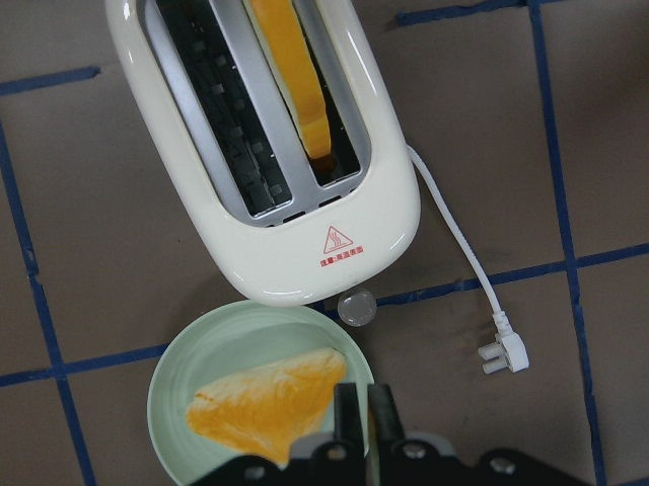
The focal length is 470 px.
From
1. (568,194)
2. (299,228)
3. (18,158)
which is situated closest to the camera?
(299,228)

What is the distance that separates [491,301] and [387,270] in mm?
99

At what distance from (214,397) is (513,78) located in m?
0.381

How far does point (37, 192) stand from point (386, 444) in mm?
398

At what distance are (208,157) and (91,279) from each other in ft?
0.734

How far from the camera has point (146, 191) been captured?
0.407 meters

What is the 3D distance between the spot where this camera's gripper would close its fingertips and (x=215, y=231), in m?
0.139

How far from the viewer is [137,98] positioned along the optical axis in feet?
0.824

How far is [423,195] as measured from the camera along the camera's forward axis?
1.388 ft

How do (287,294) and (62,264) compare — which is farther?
(62,264)

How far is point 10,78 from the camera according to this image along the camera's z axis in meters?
0.392

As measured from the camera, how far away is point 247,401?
0.382 metres

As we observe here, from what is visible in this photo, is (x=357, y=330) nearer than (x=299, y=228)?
No

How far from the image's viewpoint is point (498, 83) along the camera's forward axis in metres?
0.419

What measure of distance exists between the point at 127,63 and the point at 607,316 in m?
0.453

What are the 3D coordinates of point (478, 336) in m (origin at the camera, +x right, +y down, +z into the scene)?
(0.138, 0.091, 0.439)

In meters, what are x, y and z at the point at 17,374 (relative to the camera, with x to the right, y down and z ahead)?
(-0.277, 0.119, 0.413)

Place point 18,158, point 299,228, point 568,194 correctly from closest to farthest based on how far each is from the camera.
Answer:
point 299,228, point 18,158, point 568,194

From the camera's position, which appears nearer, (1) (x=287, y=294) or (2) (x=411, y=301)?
(1) (x=287, y=294)

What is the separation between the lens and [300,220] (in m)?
0.261

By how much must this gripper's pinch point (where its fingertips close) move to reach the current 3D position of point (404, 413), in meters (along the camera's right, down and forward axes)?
(0.059, 0.103, 0.281)

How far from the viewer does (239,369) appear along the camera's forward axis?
0.419 meters

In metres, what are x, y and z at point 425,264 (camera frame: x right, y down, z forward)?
(0.087, 0.023, 0.429)

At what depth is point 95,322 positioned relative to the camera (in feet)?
1.357

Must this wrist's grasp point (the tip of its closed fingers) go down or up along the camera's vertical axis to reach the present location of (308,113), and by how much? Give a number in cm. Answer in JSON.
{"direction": "up", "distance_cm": 11.5}

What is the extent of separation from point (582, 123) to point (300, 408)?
14.06 inches

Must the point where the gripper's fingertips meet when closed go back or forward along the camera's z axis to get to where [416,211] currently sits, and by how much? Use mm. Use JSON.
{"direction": "forward", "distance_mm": 110}
